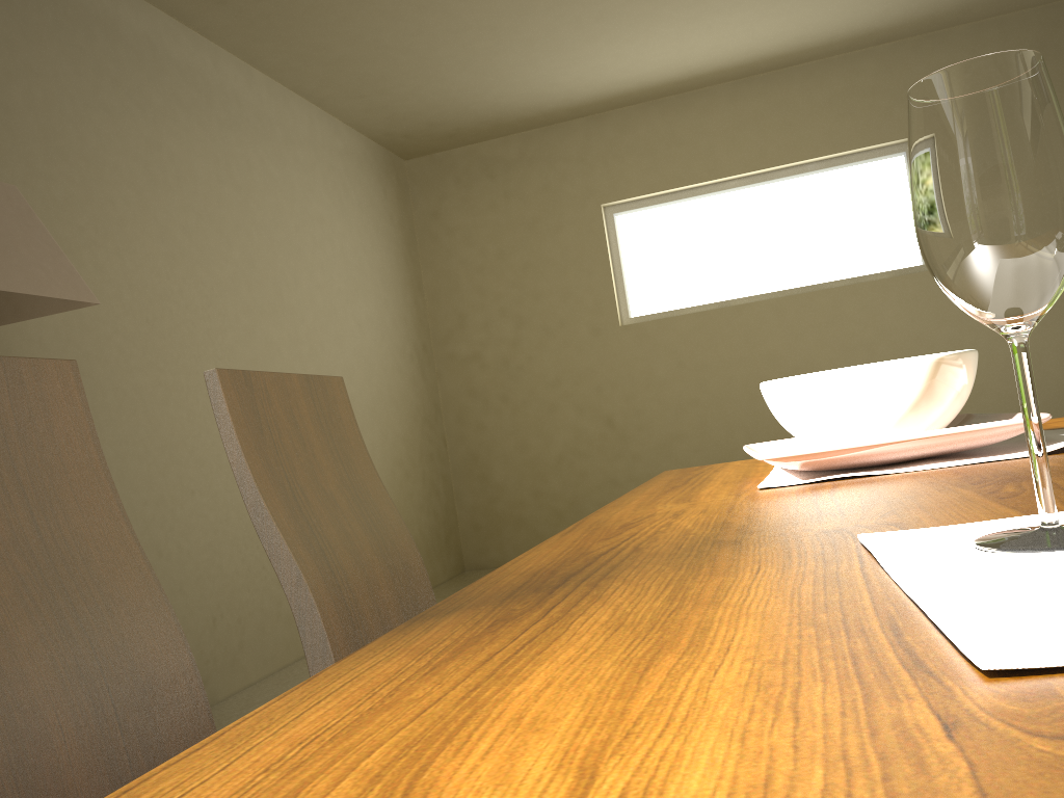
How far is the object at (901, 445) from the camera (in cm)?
103.7
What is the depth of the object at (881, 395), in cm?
103.8
